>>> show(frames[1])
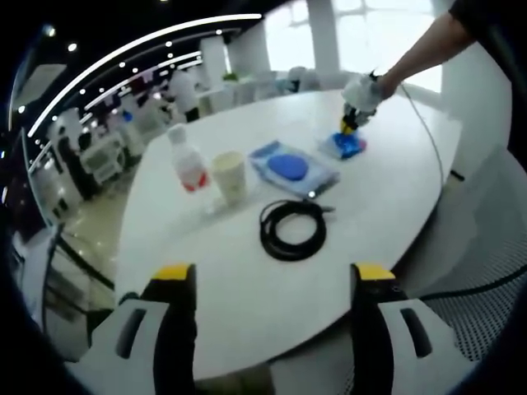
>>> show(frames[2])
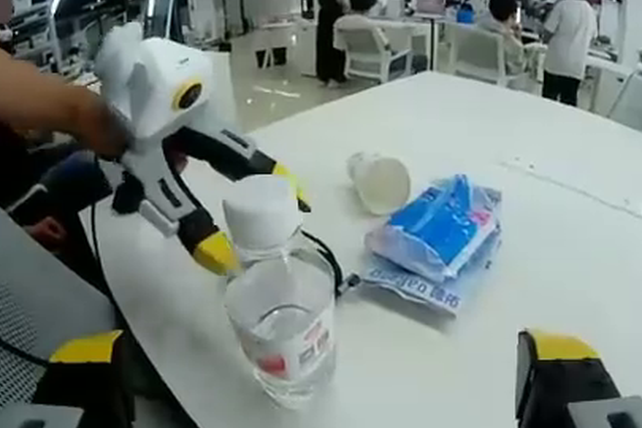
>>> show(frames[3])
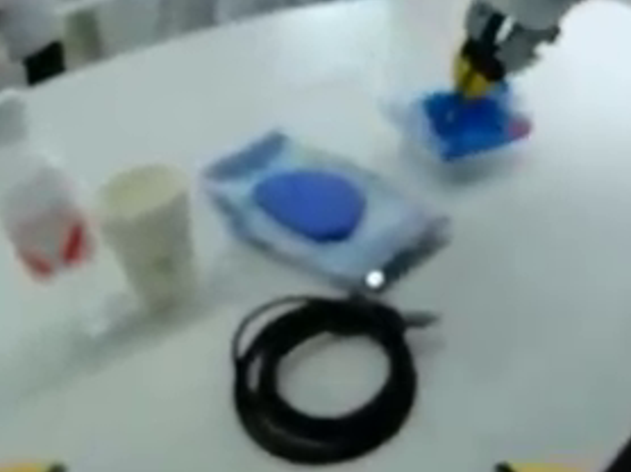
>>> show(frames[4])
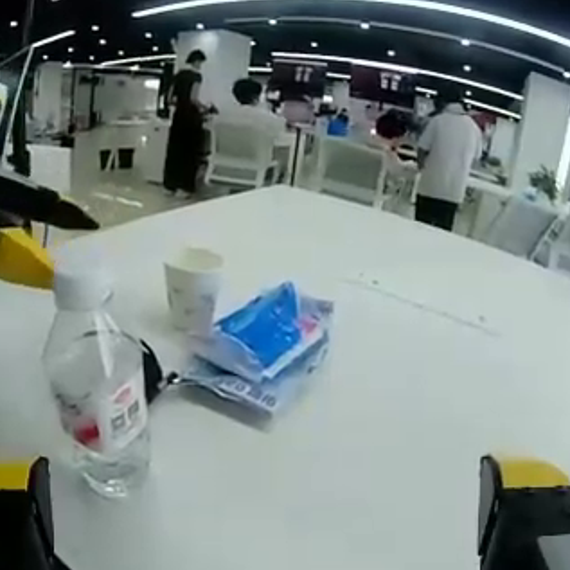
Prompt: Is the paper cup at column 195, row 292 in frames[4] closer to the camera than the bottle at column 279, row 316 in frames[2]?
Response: No

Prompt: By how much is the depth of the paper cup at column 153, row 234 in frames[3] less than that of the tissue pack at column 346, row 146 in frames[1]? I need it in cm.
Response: 12.9 cm

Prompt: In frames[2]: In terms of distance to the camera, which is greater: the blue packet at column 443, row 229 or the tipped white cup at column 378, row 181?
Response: The tipped white cup

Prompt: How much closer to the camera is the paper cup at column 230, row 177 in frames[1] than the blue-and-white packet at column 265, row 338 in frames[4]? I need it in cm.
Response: 8.1 cm

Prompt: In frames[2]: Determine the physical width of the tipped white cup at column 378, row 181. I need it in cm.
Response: 7.1 cm

